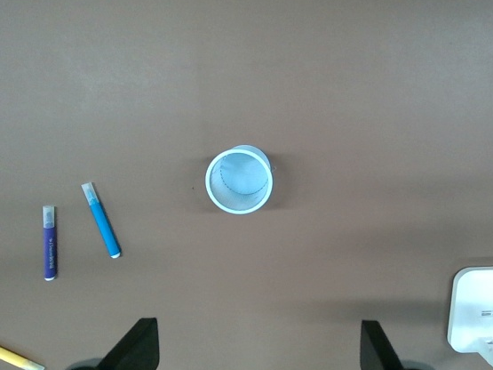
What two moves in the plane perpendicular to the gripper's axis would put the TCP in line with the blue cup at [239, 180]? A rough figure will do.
Left by 6 cm / up by 5 cm.
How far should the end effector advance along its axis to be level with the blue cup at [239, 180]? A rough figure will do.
Approximately 40 cm.
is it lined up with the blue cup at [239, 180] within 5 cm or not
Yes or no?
No.
